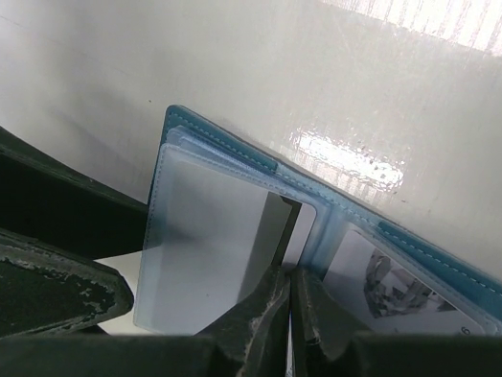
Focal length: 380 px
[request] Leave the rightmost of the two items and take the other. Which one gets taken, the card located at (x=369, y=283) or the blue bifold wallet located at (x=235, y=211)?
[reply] The blue bifold wallet.
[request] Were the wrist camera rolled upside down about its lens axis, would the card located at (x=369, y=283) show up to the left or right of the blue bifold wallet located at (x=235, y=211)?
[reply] Left.
